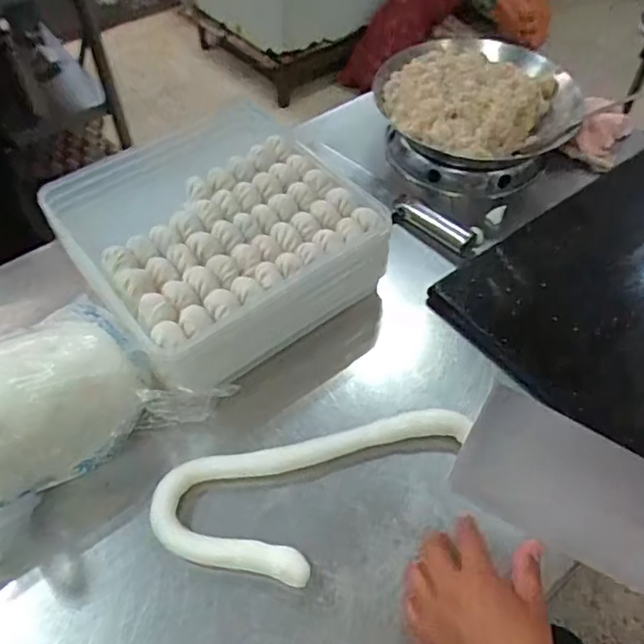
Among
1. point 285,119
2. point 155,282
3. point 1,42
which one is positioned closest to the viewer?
point 155,282

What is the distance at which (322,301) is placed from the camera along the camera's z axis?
2.155 feet

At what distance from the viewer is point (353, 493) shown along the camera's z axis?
1.860 feet

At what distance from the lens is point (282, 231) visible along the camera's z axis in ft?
2.114

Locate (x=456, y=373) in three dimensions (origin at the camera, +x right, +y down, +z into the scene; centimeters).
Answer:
(15.2, 5.8, 65.4)

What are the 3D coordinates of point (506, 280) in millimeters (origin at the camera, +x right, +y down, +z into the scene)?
(225, -51, 710)

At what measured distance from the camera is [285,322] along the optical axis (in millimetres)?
635

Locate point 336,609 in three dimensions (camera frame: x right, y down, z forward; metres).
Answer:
(0.013, 0.252, 0.509)

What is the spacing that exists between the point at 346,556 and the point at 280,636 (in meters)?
0.087

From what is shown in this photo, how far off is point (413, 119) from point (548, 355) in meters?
0.369

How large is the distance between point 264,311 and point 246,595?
0.267 m

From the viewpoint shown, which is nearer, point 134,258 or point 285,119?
point 134,258

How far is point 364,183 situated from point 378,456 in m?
0.452

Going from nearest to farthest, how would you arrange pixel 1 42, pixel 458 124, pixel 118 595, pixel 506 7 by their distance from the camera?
pixel 118 595 → pixel 458 124 → pixel 1 42 → pixel 506 7

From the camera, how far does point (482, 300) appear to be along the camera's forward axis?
0.694m

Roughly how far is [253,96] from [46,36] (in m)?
0.969

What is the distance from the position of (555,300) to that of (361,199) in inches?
10.27

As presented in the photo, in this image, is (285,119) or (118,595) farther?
(285,119)

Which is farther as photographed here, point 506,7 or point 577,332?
point 506,7

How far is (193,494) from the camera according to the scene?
564mm

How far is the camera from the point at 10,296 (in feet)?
2.528

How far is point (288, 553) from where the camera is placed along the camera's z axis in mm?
519

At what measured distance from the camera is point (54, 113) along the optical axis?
163.3 cm
